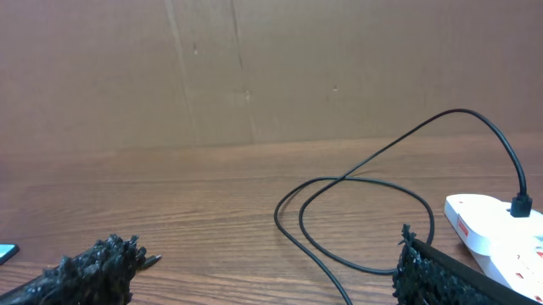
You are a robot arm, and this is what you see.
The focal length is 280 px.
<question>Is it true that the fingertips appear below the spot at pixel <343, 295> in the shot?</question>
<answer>No</answer>
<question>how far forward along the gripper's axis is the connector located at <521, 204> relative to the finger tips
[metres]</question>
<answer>0.14 m</answer>
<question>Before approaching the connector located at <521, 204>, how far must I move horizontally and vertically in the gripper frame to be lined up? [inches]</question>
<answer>Right: 9 in and down: 3 in</answer>
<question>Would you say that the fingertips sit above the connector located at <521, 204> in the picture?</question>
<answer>No</answer>
